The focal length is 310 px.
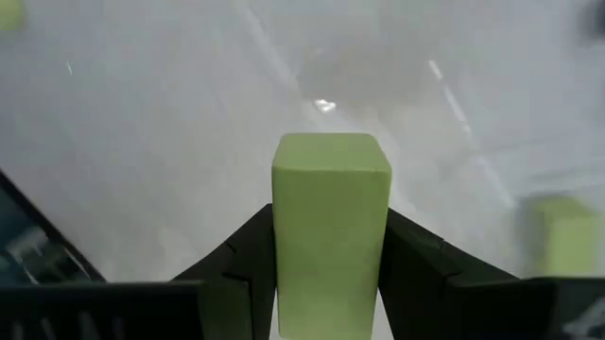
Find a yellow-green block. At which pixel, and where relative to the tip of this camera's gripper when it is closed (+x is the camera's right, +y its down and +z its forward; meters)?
[331, 227], offset (-0.002, -0.003, -0.027)

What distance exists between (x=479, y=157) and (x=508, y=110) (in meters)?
0.041

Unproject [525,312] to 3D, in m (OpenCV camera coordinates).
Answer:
(0.031, 0.020, 0.043)

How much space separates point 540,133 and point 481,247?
0.110 m

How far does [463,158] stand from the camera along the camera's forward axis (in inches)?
9.90

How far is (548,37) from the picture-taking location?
0.212 m

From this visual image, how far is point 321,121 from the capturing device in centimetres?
26.0

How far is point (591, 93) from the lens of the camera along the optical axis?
0.220m

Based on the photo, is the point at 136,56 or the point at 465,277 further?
the point at 136,56

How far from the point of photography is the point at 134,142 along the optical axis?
11.74 inches

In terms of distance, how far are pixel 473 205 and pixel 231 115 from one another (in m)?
0.225

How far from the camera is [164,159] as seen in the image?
29.9 centimetres

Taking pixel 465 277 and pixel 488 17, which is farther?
pixel 488 17

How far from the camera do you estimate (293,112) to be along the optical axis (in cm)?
26.2

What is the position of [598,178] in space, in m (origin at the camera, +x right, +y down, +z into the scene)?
(0.234, 0.007, 0.239)

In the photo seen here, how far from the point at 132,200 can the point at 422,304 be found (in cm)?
32.7

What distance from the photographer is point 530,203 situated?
0.838ft

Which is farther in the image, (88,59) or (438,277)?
(88,59)
